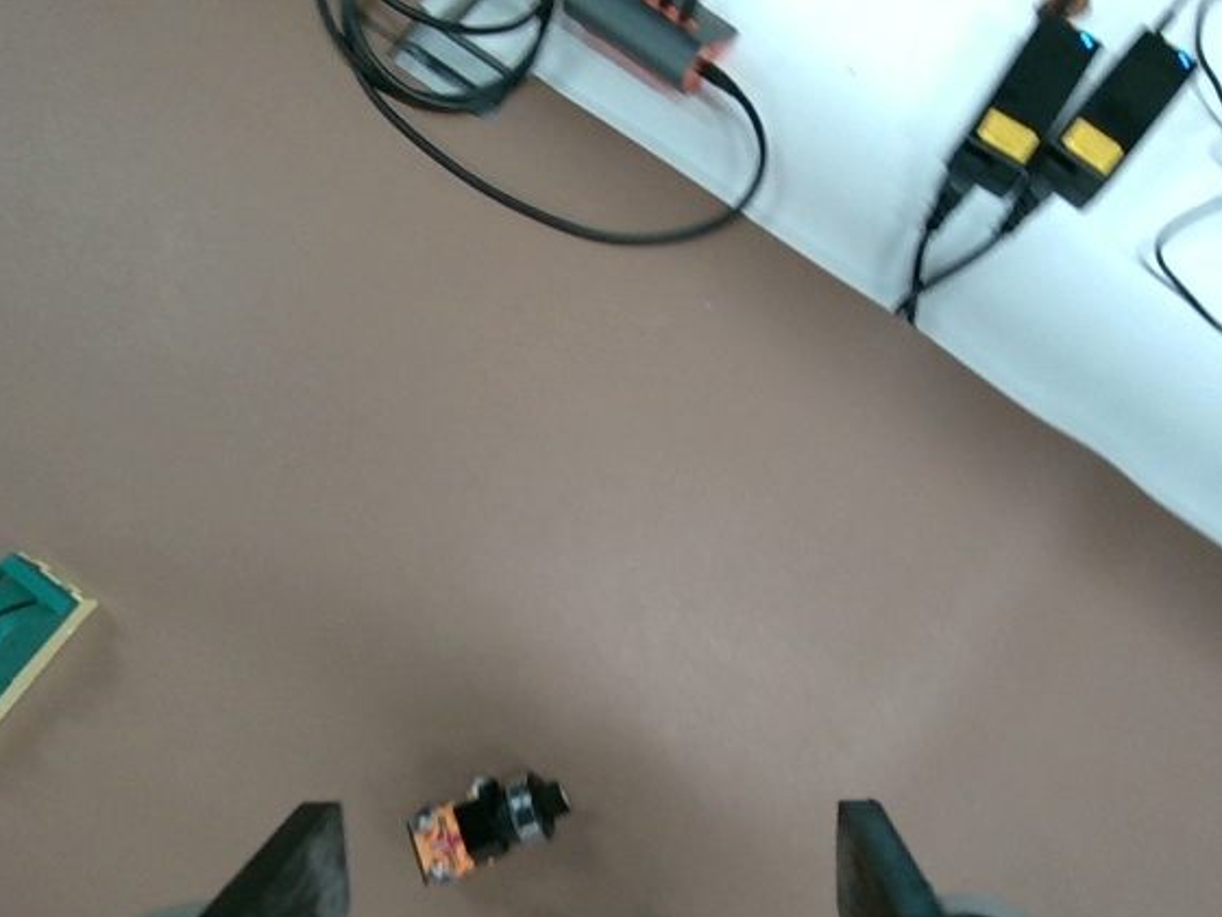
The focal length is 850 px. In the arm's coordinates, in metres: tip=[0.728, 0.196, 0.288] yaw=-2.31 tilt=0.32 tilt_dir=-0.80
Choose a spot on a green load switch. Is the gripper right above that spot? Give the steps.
Green load switch: pixel (14, 613)
Where the gripper would land: (612, 746)
Offset right in the image ≈ -0.296 m
Offset up in the image ≈ 0.068 m
Image right, in the arm's axes = (cos(yaw), sin(yaw)) = (cos(-2.31), sin(-2.31)) = (-0.674, -0.739)
Image up, in the arm's axes = (-sin(yaw), cos(yaw)) = (0.739, -0.674)
Move = offset right × image right + offset up × image up = -0.296 × (-0.674, -0.739) + 0.068 × (0.739, -0.674) = (0.250, 0.173) m
New position = tip + move = (0.728, 0.196) + (0.250, 0.173) = (0.978, 0.369) m
Length of the move = √(0.250² + 0.173²) = 0.304 m
Lined up (within 0.02 m)? 0.304 ≥ 0.02, so no
